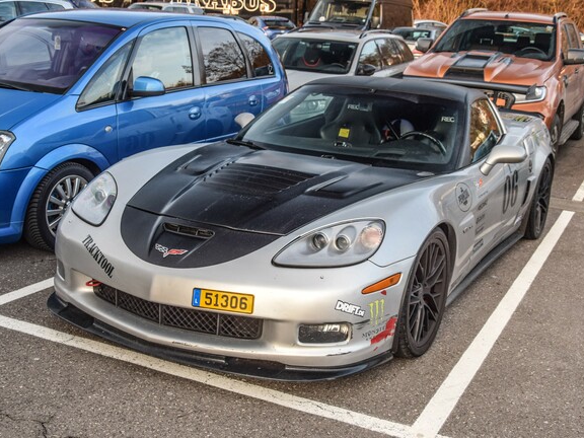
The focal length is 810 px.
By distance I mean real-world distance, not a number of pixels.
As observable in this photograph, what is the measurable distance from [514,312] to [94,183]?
271 centimetres

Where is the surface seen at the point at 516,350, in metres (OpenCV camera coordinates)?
(1.26, 0.74, 4.52)

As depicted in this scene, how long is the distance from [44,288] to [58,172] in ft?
3.22

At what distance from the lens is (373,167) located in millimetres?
4775

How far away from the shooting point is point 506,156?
4.94 metres

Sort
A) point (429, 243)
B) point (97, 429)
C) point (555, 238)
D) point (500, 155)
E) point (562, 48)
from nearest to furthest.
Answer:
1. point (97, 429)
2. point (429, 243)
3. point (500, 155)
4. point (555, 238)
5. point (562, 48)

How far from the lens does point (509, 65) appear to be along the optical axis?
9.69m

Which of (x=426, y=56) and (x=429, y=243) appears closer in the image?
(x=429, y=243)

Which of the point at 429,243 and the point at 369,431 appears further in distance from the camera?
the point at 429,243

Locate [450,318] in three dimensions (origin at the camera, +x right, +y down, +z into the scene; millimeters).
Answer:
(980, 617, 4983)

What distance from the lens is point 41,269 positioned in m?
5.52

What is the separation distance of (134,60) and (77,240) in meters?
2.76

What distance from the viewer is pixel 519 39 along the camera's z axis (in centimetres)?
1034

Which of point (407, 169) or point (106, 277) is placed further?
point (407, 169)

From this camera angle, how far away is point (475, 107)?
5456 mm

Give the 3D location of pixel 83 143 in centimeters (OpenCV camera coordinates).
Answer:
(-153, -55, 595)

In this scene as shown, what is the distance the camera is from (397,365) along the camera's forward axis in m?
4.24

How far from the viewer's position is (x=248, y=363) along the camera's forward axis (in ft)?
12.2

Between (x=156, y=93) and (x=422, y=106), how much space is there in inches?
87.7

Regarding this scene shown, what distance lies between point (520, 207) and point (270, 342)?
314 cm

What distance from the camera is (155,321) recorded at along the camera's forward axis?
3845 mm

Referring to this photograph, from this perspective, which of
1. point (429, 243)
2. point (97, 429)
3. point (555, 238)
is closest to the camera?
point (97, 429)

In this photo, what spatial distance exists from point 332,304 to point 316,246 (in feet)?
1.10
